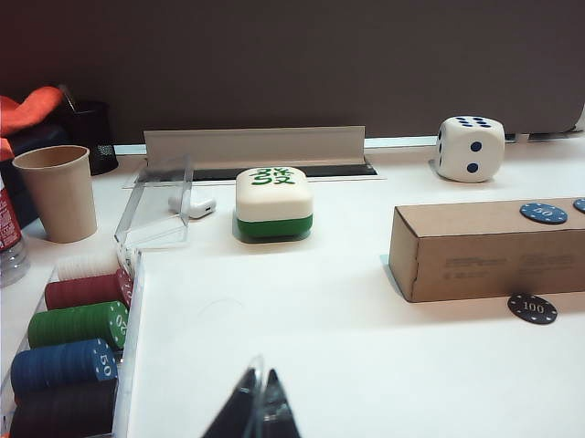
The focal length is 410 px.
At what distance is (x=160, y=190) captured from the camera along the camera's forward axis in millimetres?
609

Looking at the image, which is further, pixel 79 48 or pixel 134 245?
pixel 79 48

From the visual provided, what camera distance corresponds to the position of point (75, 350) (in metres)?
0.268

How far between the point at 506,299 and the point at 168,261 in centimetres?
33.4

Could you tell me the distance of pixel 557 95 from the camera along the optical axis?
0.762 meters

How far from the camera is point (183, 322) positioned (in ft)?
1.162

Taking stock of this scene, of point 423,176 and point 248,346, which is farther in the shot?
point 423,176

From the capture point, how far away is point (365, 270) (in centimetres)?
42.1

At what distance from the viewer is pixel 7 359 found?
1.054 feet

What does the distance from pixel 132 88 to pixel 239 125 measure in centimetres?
18.0

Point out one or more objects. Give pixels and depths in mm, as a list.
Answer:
- chip rack (78, 359): 264 mm
- rectangular box (483, 256): 361 mm
- white-and-green case (273, 202): 450 mm
- blue chip (542, 213): 378 mm
- big die (471, 147): 602 mm
- paper cup (57, 192): 448 mm

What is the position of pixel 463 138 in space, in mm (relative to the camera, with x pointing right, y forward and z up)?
(236, 600, 118)

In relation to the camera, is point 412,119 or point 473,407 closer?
point 473,407

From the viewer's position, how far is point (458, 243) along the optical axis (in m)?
0.353

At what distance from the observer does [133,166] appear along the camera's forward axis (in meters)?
0.706

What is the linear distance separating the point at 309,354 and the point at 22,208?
0.403 metres

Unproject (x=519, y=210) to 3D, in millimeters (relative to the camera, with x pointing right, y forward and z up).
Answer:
(205, 390, 9)

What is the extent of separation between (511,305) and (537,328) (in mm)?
29
